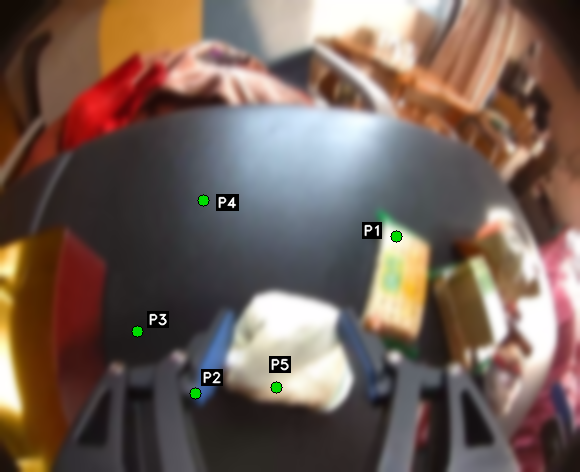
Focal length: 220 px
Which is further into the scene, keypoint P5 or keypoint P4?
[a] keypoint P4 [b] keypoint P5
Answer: a
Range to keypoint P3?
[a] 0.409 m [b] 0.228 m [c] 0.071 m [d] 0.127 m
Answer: d
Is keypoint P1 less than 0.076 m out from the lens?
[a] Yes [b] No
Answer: b
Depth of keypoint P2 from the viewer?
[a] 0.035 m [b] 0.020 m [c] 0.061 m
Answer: c
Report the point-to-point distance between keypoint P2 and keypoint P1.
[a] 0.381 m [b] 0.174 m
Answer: b
